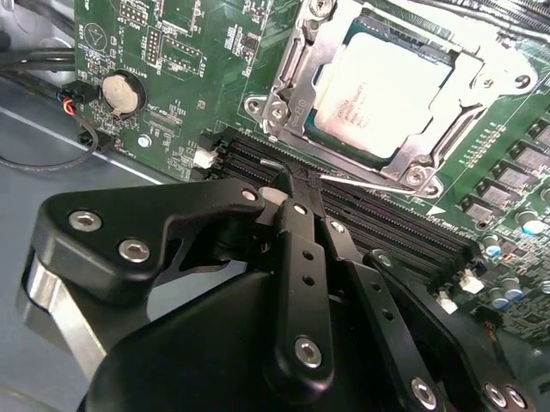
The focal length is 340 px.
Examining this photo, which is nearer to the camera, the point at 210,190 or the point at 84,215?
the point at 84,215

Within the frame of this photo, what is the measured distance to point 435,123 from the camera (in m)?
0.138

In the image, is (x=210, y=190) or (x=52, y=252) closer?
(x=52, y=252)

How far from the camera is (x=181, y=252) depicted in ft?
0.315

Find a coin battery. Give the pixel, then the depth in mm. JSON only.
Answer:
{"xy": [120, 91], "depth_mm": 170}

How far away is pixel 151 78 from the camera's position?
0.554 ft

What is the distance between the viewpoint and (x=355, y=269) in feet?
0.321

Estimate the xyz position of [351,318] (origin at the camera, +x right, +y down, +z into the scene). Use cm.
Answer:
(2.0, 2.9, 8.8)

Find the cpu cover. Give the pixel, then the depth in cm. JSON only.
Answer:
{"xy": [297, 104], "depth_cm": 14.9}

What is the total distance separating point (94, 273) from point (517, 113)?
15.8 cm

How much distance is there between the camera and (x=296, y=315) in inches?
2.73

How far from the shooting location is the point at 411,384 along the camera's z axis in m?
0.065

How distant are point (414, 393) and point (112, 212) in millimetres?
72

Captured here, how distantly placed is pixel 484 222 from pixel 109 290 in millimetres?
167

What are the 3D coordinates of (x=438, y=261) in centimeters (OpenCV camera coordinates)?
(8.9, 3.1, 18.2)

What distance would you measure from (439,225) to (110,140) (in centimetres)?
18.4

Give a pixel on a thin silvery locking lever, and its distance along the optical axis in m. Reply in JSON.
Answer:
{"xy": [346, 180], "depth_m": 0.168}

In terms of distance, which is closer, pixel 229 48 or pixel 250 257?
pixel 250 257

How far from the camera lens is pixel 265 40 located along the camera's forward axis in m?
0.145

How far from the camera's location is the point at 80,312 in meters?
0.064
